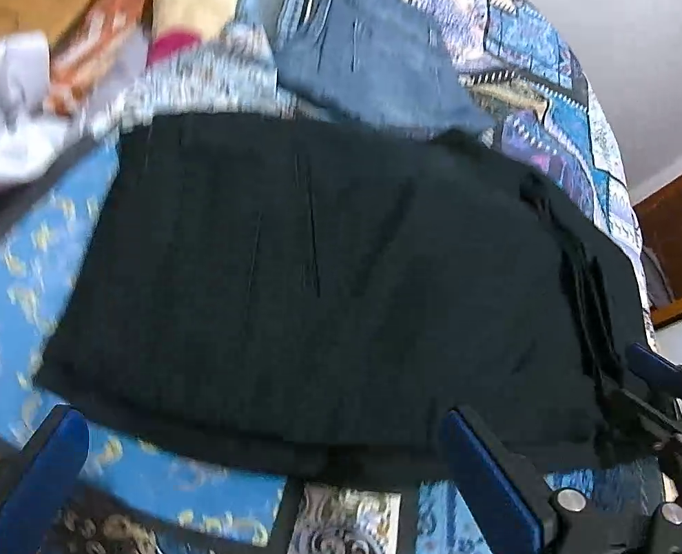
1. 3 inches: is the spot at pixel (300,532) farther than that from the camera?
Yes
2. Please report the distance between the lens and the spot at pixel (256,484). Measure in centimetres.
13.7 centimetres
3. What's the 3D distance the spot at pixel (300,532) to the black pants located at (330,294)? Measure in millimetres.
101 millimetres
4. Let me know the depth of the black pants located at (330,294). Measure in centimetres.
18.8 centimetres
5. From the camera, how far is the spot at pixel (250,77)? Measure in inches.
12.1 inches
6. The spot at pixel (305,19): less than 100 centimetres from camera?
Yes
